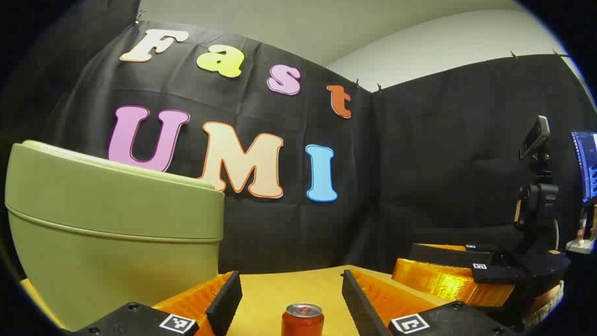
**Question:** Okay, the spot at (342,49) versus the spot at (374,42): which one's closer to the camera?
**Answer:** The spot at (374,42)

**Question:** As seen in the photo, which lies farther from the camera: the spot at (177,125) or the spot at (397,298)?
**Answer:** The spot at (177,125)

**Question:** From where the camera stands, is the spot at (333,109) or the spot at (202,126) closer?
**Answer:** The spot at (202,126)

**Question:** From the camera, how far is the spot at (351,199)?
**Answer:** Around 102.5 centimetres

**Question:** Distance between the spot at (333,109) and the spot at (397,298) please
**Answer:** Around 115.1 centimetres

